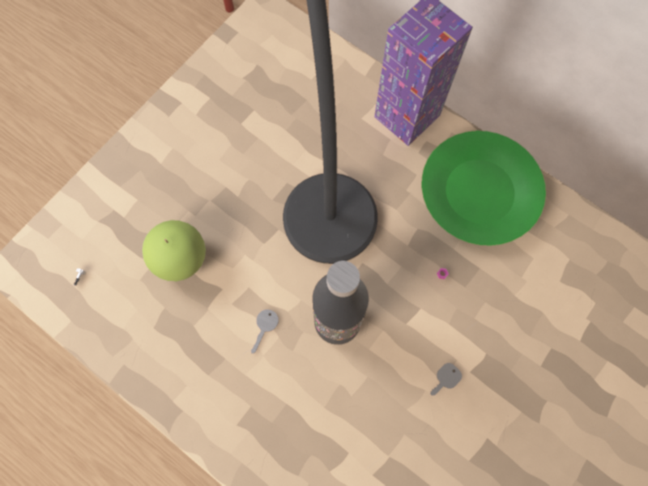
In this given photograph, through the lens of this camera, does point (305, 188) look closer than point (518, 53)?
Yes

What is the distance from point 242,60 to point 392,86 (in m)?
0.253

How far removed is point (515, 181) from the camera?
822 mm

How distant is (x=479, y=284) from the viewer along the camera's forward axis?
785 millimetres

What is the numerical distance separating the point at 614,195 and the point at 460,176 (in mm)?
430

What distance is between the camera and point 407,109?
769 mm

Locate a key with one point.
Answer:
[265,325]

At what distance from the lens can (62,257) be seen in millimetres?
796

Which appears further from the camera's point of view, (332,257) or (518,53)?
(518,53)

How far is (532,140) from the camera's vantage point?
3.675ft

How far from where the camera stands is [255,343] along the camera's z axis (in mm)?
759

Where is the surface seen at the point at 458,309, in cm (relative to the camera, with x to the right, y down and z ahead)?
(17.3, 8.5, 77.6)

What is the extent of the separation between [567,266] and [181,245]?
0.495 m

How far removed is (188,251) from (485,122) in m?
0.693

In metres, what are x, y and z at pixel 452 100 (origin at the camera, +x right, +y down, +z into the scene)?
(0.251, -0.280, 1.184)

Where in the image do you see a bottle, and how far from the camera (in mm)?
[339, 304], 591 mm

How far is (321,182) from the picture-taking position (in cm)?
80.8

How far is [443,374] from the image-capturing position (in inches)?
29.44

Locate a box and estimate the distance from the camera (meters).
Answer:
[419, 67], 0.678 meters

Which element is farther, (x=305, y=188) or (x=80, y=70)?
(x=80, y=70)
